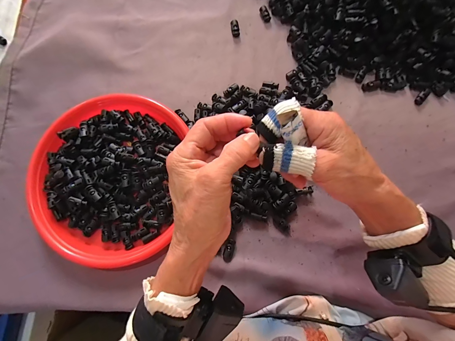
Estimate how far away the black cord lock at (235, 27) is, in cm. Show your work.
Endpoints: (233, 19), (236, 38)
Physical size: about 3.3 cm
Size in pixels = sqrt((236 - 233)^2 + (38 - 19)^2) = 19 px
Focal length: about 230 px
Distance from the camera = focal length * physical size / size in pixels = 230 * 3.3 / 19 = 39.9 cm
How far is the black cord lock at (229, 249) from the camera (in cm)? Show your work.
Endpoints: (232, 239), (225, 262)
Physical size: about 3.6 cm
Size in pixels = sqrt((232 - 225)^2 + (262 - 239)^2) = 24 px
Distance from the camera = focal length * physical size / size in pixels = 230 * 3.6 / 24 = 34.5 cm
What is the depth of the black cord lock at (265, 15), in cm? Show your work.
Endpoints: (261, 6), (268, 22)
Physical size: about 3.2 cm
Size in pixels = sqrt((268 - 261)^2 + (22 - 6)^2) = 17 px
Distance from the camera = focal length * physical size / size in pixels = 230 * 3.2 / 17 = 43.3 cm
